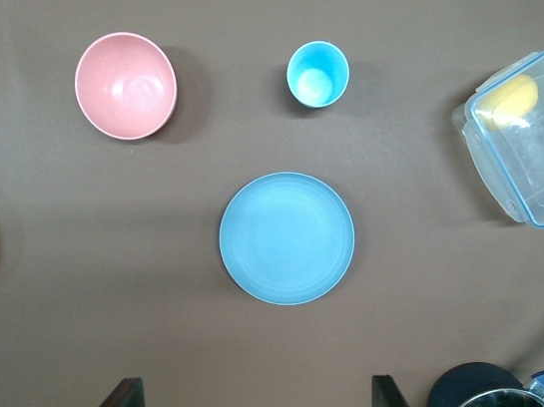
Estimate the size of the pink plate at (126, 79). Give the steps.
Real size ≈ 13.6 cm
Opposite edges: (90, 121), (161, 51)
Apparent size = √((161 - 90)² + (121 - 51)²) = 100 px
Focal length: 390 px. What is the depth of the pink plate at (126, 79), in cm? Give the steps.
Distance from the camera = focal length × real size / apparent size = 390 × 13.6 / 100 = 53.0 cm
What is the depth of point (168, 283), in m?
0.608
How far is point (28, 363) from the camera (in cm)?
64.0
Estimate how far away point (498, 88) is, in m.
0.477
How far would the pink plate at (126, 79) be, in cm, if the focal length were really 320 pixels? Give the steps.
Distance from the camera = focal length × real size / apparent size = 320 × 13.6 / 100 = 43.5 cm
